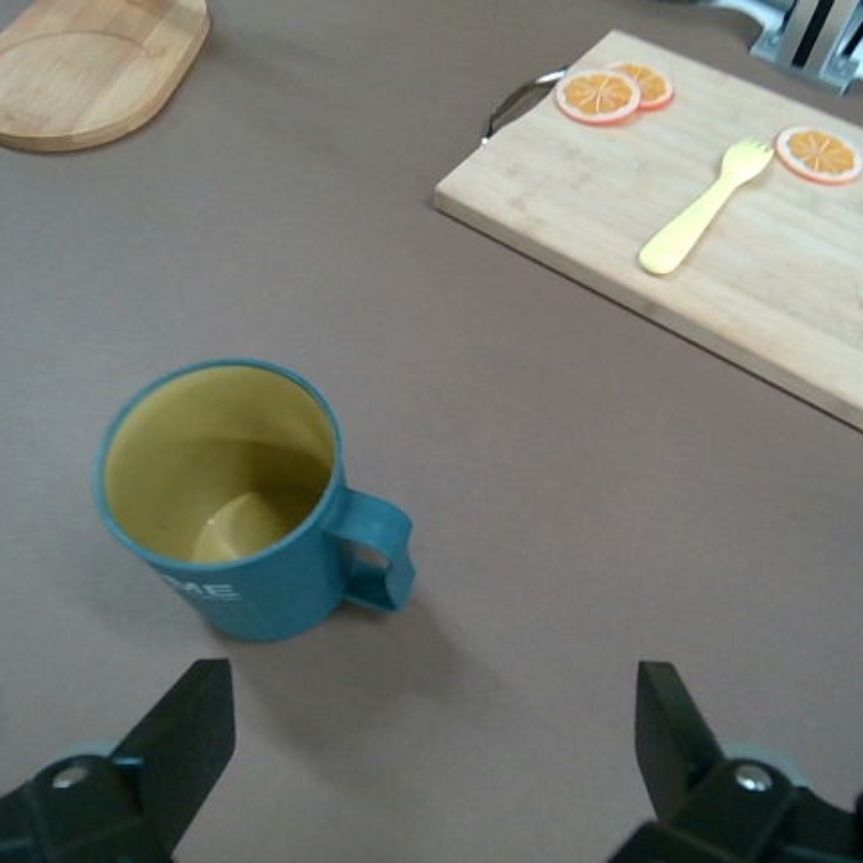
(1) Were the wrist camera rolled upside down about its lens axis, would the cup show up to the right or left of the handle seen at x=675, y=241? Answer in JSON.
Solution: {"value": "right"}
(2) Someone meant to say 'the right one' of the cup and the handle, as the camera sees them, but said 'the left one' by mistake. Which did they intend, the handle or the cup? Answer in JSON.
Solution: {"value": "the handle"}
